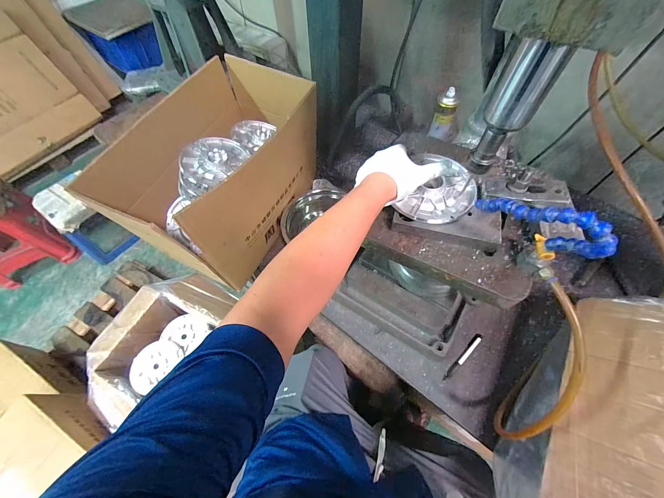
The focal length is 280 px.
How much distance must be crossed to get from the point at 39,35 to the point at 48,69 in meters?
0.162

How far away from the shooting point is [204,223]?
1.737 ft

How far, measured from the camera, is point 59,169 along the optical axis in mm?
1789

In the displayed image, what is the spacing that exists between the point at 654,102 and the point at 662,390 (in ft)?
2.555

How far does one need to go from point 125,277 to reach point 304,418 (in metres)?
1.280

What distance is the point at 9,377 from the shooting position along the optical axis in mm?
932

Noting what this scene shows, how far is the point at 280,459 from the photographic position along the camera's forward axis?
0.453 m

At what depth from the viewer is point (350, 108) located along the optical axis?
2.673 feet

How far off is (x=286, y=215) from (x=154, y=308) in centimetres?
48.2

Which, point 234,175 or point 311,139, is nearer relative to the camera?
point 234,175

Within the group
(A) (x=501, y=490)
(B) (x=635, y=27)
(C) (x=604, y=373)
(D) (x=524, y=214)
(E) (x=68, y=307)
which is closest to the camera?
(B) (x=635, y=27)

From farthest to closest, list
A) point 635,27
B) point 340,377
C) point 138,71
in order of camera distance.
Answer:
point 138,71 > point 340,377 > point 635,27

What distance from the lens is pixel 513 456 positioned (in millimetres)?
500

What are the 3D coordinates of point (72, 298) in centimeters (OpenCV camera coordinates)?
(-133.2, 25.6, 143.6)

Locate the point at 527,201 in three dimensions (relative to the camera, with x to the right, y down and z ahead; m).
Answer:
(0.278, -0.068, 0.397)

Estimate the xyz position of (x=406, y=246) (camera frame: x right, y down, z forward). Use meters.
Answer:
(0.112, -0.003, 0.419)

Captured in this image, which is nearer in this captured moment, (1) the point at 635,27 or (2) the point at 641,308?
(1) the point at 635,27

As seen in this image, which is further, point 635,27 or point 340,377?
point 340,377

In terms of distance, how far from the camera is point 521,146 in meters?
1.009

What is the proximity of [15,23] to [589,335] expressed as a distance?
2.694 meters

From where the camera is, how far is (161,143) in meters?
0.665

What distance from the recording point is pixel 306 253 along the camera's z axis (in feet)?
1.036

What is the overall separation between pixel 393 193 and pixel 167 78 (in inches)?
31.30
